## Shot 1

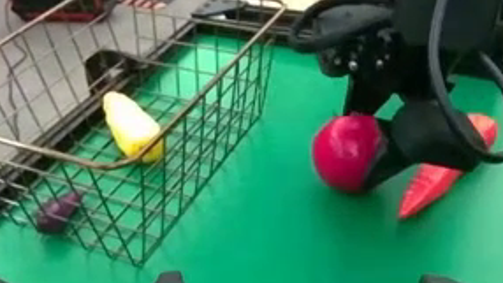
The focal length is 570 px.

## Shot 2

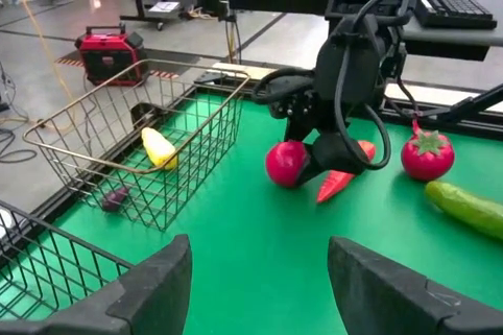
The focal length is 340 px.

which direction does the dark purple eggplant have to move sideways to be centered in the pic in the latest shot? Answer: right
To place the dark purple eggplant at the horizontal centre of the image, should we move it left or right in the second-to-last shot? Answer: right
